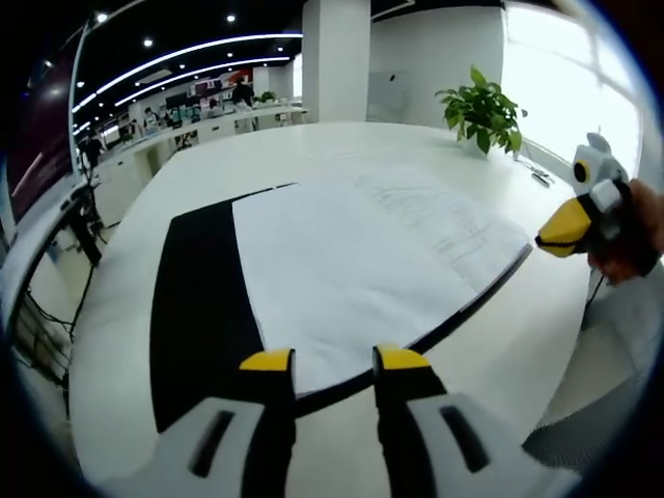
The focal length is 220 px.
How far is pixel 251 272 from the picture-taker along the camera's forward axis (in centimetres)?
20.3

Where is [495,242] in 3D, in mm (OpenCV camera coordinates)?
(212, -9, 230)

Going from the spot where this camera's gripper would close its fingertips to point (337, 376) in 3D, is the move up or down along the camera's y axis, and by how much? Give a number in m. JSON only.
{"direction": "down", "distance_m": 0.027}

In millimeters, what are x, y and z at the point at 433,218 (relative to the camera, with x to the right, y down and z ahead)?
(131, -41, 267)

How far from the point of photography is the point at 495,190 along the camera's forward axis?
406 millimetres

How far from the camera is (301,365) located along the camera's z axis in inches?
5.31

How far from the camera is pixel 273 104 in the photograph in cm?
399.7

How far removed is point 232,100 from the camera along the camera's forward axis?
10.218ft

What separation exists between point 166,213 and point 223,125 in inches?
79.76

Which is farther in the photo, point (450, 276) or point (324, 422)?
point (450, 276)

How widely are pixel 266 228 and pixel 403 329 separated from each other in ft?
0.627

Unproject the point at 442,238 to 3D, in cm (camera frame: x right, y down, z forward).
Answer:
(12.7, -1.3, 23.5)

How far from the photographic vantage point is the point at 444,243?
0.228 metres

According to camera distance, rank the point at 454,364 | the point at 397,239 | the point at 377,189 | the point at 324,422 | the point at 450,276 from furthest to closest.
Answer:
the point at 377,189 → the point at 397,239 → the point at 450,276 → the point at 454,364 → the point at 324,422

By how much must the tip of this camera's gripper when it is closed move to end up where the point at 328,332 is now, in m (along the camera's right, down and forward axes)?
(-0.008, 0.004, 0.040)

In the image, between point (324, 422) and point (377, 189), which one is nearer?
point (324, 422)

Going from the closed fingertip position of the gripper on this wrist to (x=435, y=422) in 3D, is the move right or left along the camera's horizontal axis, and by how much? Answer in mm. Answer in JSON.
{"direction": "right", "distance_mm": 28}

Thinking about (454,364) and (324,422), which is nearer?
(324,422)

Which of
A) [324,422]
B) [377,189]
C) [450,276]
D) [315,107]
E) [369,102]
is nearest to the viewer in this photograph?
[324,422]

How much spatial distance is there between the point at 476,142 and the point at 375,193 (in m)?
0.677

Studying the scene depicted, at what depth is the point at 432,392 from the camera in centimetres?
6.4

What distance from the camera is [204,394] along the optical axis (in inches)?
4.34

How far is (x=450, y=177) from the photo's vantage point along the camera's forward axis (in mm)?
425

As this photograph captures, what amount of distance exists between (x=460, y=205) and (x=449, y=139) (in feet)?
2.791

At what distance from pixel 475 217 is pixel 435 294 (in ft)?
0.599

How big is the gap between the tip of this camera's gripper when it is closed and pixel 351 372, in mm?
31

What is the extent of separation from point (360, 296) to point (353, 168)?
12.51 inches
